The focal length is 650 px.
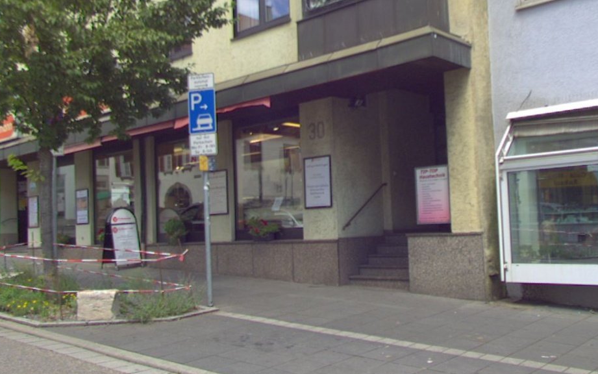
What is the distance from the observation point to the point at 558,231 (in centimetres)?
855

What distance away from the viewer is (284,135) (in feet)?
47.1

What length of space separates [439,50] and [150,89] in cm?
468

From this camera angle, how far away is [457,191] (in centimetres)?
935

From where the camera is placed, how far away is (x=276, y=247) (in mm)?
11811

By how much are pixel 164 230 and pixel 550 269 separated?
27.7 feet

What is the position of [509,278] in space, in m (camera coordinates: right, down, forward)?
(3.00, 1.27, 9.16)

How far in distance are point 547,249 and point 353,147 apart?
13.1ft

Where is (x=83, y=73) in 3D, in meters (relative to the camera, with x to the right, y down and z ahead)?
(-3.02, -1.55, 9.17)

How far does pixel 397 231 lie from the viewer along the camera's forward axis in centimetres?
1190

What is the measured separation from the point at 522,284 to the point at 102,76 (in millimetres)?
6907

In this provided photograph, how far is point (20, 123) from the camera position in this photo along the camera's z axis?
9.79 meters

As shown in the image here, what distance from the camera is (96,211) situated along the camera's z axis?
1666cm

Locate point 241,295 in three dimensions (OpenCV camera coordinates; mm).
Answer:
(-963, 1758, 10858)

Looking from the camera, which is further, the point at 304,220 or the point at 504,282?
the point at 304,220

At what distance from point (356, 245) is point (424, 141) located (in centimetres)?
289

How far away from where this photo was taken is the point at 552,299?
885 centimetres

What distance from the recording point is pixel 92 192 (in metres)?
16.7

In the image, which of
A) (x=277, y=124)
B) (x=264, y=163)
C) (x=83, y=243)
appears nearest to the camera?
(x=277, y=124)

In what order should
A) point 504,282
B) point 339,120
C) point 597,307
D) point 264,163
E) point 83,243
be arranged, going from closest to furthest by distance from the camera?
point 597,307 < point 504,282 < point 339,120 < point 83,243 < point 264,163

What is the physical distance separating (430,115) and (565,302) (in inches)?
208

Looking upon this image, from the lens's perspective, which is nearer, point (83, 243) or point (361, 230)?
point (361, 230)

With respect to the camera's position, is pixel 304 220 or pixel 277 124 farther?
pixel 277 124
